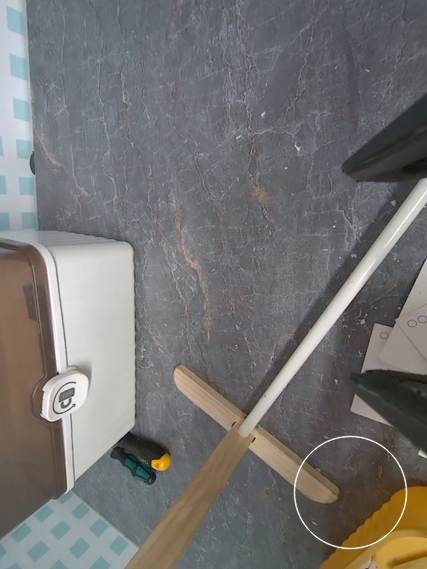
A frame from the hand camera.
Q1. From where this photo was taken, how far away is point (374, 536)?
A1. 10.6 inches.

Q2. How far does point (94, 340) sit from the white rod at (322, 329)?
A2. 9.8 inches.

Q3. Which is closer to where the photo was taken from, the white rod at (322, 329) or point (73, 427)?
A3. The white rod at (322, 329).

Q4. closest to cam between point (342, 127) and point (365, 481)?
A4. Point (342, 127).

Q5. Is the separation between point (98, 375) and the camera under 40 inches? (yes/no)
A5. Yes.

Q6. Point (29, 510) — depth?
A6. 13.3 inches.

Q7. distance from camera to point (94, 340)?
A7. 14.2 inches.

